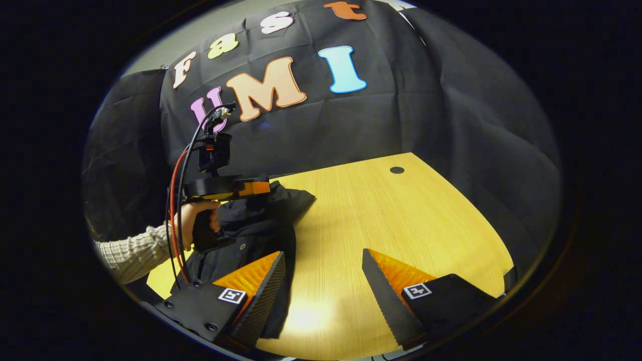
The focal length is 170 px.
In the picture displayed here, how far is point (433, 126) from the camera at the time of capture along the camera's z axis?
592mm

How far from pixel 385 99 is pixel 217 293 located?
831 mm

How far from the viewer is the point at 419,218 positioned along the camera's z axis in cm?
30.4

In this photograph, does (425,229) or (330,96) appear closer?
(425,229)

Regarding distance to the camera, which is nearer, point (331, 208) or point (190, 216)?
point (190, 216)

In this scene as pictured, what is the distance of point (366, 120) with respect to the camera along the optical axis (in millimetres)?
652

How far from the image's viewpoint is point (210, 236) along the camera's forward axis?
0.684 ft

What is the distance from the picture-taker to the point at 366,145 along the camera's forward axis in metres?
0.72

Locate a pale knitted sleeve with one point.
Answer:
(133,250)

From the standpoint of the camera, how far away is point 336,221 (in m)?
0.37

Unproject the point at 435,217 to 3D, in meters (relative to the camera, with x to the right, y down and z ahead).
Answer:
(0.254, 0.051, 0.289)

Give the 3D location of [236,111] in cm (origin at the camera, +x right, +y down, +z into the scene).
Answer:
(-42.6, -50.7, 69.1)

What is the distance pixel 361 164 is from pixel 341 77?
1.526ft

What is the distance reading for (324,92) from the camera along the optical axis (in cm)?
61.2

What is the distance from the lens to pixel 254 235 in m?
0.37

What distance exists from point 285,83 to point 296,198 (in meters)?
0.63

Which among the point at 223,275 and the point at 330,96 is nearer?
the point at 223,275

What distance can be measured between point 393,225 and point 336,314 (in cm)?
22.4
